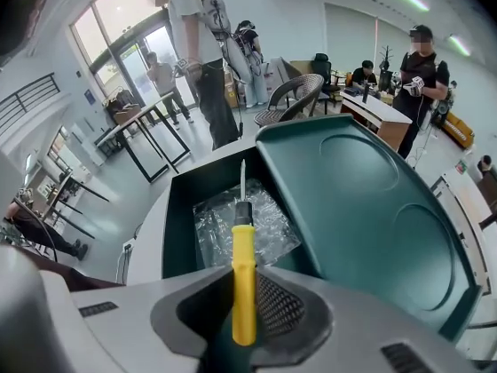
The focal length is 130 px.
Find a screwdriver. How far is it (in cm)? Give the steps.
Location: (242, 276)
Endpoints: (232, 253), (254, 253)
Size in the image = 254 − 232 = 22 px
Real size ≈ 1.6 cm
Depth = focal length × real size / size in the image = 130 × 1.6 / 22 = 9.5 cm
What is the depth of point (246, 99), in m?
2.359
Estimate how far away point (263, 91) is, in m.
2.195
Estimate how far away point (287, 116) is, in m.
0.747
